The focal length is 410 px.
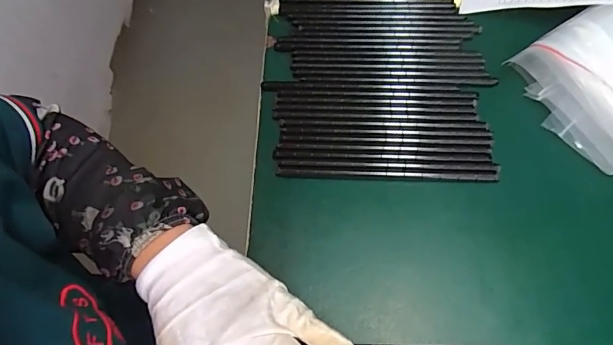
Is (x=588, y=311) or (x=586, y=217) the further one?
(x=586, y=217)

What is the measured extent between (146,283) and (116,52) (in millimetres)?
1571

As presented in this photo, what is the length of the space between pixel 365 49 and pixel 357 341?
258mm

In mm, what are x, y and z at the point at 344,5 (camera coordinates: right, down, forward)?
(39, -169, 414)

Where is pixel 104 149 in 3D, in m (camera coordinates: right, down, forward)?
(-0.157, -0.018, 0.332)

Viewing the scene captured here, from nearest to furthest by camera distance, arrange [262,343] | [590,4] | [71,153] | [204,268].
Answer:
[262,343], [204,268], [71,153], [590,4]

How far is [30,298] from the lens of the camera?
0.206m

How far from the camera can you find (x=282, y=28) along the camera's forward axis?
413 mm

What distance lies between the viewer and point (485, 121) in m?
0.333

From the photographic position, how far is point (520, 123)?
0.329m

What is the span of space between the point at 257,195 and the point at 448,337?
6.80 inches

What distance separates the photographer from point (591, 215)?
29.9 centimetres

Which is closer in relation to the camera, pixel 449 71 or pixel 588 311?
pixel 588 311

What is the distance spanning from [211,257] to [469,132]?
0.737ft

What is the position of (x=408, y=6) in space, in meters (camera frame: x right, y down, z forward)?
(0.102, -0.164, 0.401)

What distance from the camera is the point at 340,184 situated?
32.4 cm

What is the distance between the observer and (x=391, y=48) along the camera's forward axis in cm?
38.1

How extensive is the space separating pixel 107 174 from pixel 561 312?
335 millimetres

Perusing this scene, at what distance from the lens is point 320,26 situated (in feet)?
1.327

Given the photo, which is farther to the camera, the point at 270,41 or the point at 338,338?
the point at 270,41

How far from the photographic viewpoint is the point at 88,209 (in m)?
0.294

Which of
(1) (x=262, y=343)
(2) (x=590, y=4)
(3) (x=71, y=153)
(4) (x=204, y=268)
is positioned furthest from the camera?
(2) (x=590, y=4)

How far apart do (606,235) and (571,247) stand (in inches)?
1.20
